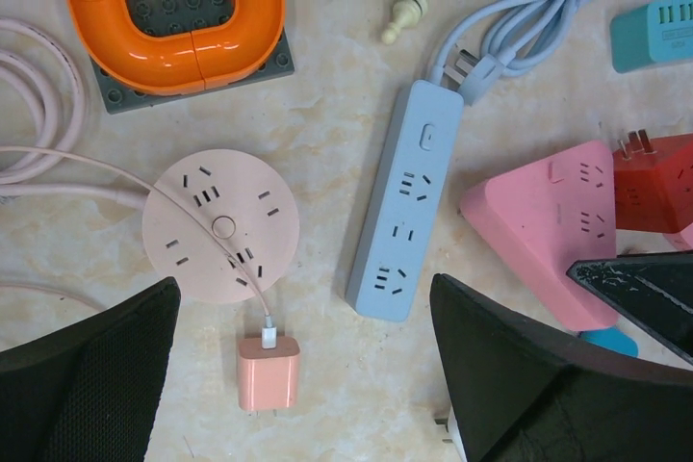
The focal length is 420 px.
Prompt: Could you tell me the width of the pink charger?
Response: 4.0 cm

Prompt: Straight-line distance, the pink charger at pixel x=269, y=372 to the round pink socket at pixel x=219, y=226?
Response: 10.3 cm

